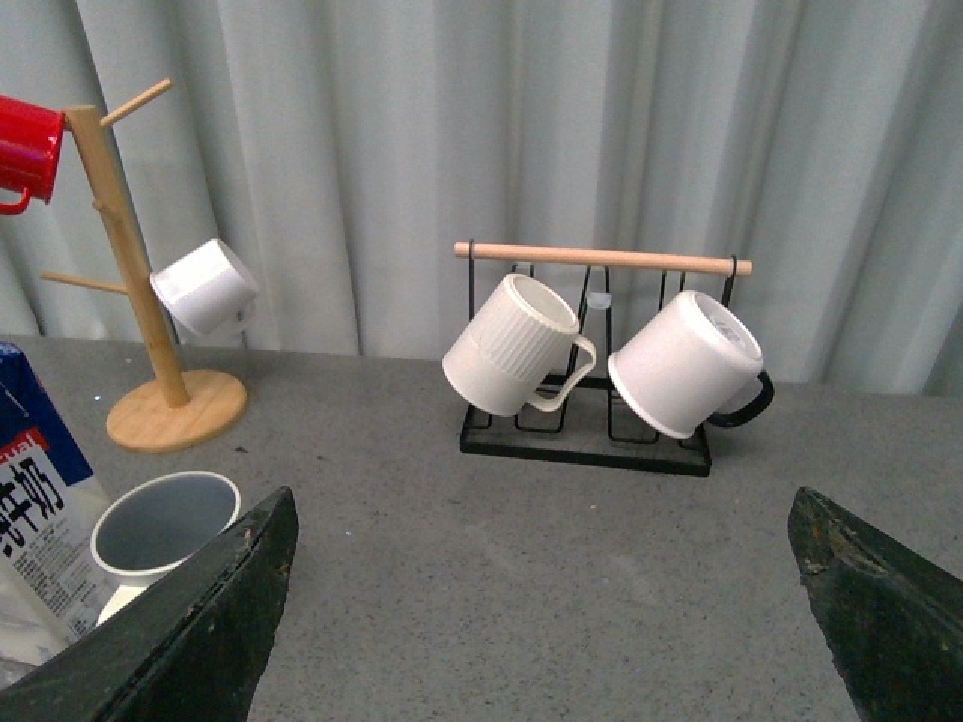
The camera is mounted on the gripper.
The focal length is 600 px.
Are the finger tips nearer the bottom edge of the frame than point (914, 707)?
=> No.
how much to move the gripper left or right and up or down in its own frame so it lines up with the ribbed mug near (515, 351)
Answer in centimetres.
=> Go 1.7 cm right and 15.6 cm down.
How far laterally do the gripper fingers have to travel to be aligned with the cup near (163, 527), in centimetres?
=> From here, 21.5 cm left.
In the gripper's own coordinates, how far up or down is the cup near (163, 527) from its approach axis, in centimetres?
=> Shift 21.2 cm down.
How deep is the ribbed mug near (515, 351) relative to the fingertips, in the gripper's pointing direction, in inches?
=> Around 13.5 in forward.
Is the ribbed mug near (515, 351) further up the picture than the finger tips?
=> Yes.
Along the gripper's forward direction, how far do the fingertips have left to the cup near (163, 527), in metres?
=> 0.205 m or so.
